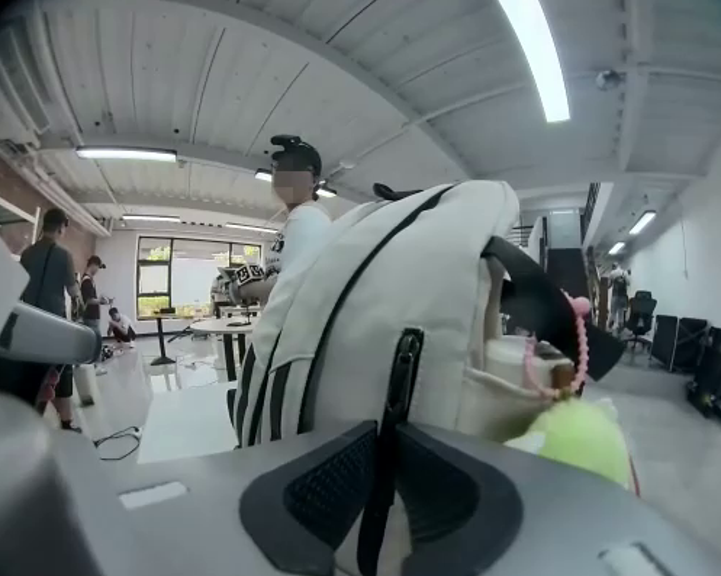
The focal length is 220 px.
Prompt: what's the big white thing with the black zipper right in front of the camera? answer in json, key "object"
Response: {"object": "backpack"}

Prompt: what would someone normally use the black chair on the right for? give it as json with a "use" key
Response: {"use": "sitting"}

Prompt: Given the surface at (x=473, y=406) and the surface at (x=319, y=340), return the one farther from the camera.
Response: surface at (x=319, y=340)

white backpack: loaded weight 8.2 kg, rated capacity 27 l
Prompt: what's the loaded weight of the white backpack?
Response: the white backpack's loaded weight is 8.2 kg.

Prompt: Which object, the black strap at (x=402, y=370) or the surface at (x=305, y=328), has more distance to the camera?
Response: surface at (x=305, y=328)

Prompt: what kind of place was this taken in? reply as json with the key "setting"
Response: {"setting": "large indoor workspace"}

